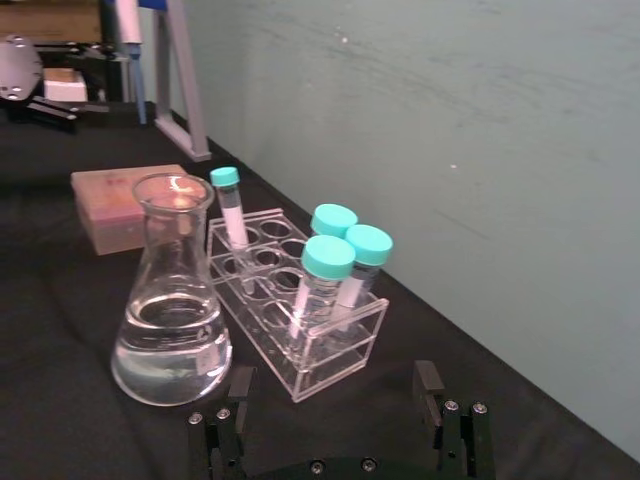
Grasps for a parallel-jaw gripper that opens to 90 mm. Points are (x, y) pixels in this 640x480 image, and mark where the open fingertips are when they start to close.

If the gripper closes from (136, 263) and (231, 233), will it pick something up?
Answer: Yes

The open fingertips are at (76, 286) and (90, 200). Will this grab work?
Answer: No

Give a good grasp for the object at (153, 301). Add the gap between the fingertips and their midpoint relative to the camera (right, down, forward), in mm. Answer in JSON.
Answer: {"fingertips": [[112, 245], [231, 244]], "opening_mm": 66, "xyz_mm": [-84, 2, 232]}

